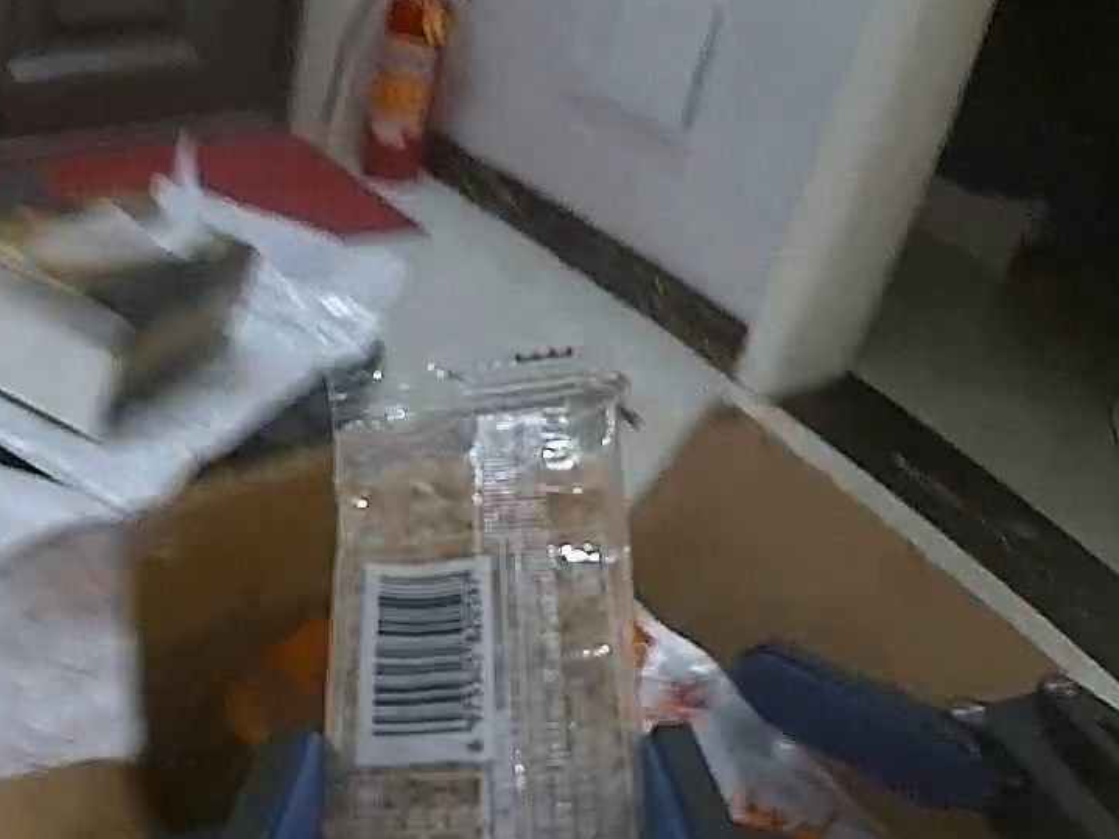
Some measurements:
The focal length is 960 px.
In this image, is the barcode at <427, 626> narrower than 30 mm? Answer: Yes
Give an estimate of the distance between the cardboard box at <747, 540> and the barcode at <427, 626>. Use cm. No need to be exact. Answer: 15 cm
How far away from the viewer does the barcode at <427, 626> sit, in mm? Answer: 130 mm
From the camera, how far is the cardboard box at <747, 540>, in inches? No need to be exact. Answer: 10 in
